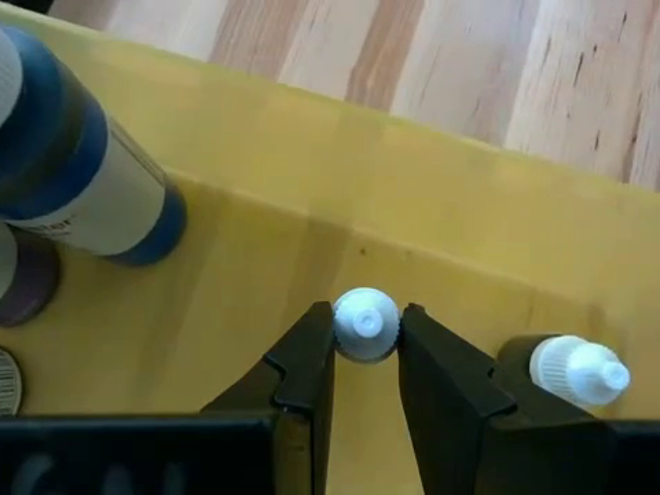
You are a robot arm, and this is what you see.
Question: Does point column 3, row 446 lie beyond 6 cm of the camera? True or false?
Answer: False

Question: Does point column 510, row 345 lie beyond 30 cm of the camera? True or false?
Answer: False

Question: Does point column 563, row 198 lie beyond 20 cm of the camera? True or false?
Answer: False

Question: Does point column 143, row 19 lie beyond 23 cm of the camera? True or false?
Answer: False

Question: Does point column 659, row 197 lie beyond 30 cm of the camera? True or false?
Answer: False

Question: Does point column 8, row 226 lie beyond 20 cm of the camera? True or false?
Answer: False

